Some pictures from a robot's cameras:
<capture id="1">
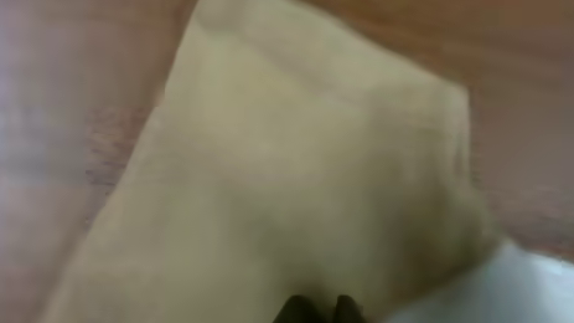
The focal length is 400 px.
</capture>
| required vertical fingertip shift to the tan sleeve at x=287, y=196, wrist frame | Up: 0.018 metres. |
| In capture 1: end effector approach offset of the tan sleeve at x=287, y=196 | 0.025 metres. |
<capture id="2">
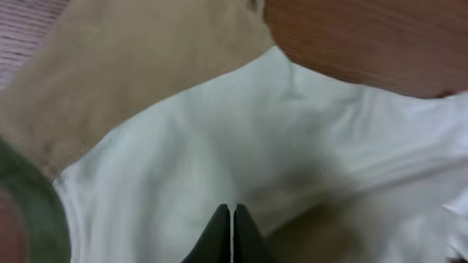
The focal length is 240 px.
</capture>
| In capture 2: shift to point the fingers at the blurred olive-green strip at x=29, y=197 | Left: 0.090 metres; up: 0.001 metres. |
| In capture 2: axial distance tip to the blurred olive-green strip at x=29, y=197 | 0.009 metres. |
